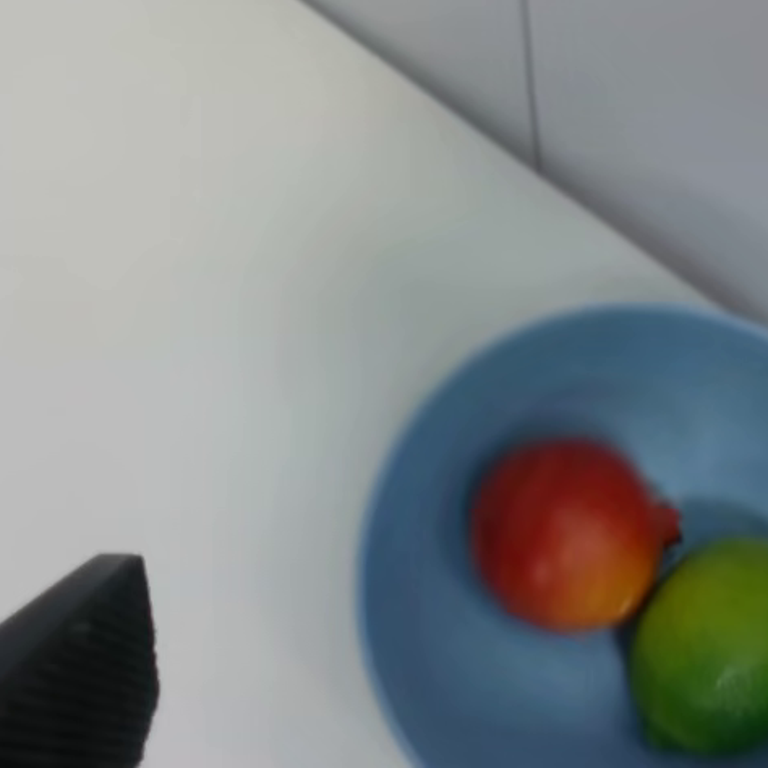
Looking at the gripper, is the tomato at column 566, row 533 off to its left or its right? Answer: right
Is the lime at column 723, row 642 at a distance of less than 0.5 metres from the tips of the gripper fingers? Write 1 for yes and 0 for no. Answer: 1
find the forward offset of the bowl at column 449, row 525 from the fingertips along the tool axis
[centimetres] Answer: 26
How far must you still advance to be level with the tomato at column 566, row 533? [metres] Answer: 0.22
